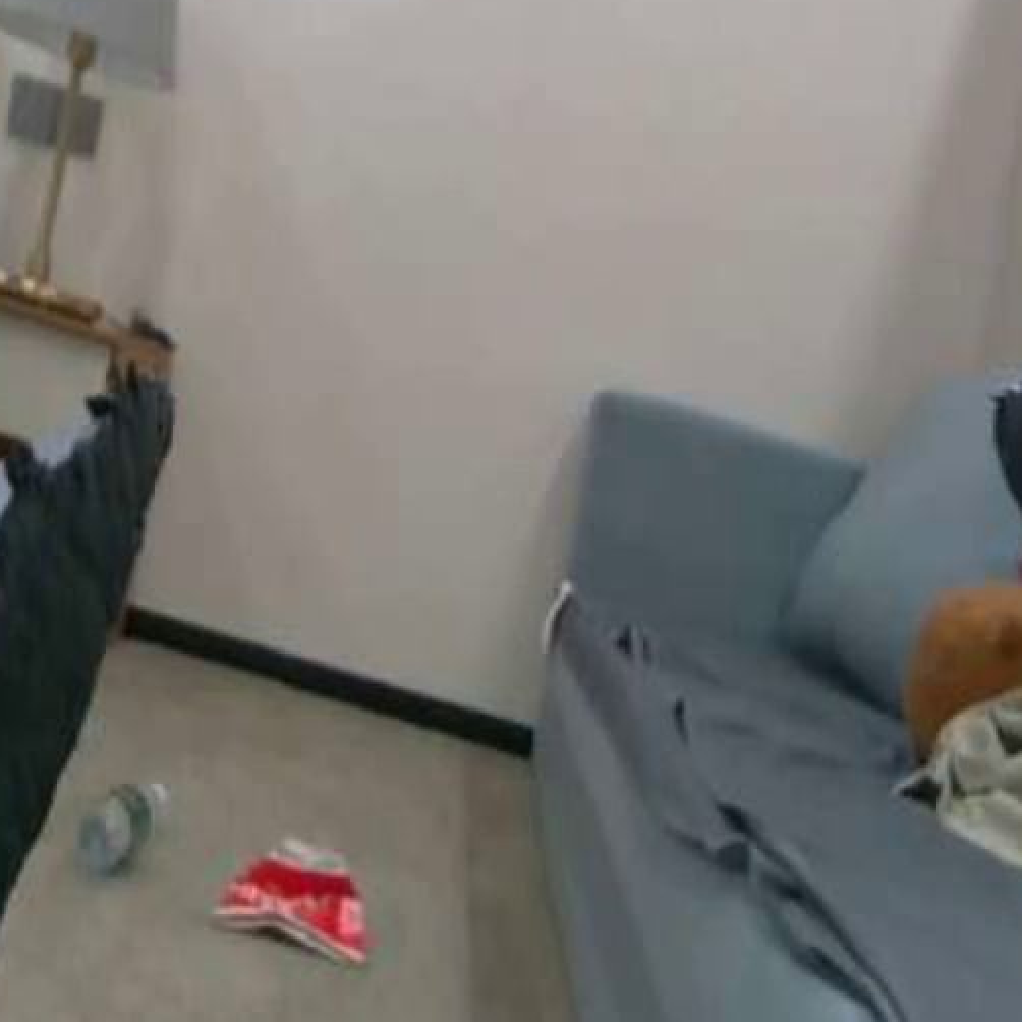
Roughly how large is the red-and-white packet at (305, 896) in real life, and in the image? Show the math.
Real size ≈ 15.1 cm
Edge pixels: (237, 875), (364, 914)
Apparent size = √((364 - 237)² + (914 - 875)²) = 133 px
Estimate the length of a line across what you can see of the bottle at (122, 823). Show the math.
Real size ≈ 13.8 cm
Edge pixels: (82, 867), (160, 783)
Apparent size = √((160 - 82)² + (867 - 783)²) = 115 px
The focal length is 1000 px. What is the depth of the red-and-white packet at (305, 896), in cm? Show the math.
Depth = focal length × real size / apparent size = 1000 × 15.1 / 133 = 113.5 cm
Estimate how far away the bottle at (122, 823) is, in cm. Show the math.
Depth = focal length × real size / apparent size = 1000 × 13.8 / 115 = 120.0 cm
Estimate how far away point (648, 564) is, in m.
1.865
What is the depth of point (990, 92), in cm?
206.8
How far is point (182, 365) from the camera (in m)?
1.986
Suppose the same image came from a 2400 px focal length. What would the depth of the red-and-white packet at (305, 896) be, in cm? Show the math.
Depth = focal length × real size / apparent size = 2400 × 15.1 / 133 = 272.5 cm
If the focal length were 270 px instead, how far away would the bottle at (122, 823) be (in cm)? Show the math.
Depth = focal length × real size / apparent size = 270 × 13.8 / 115 = 32.4 cm
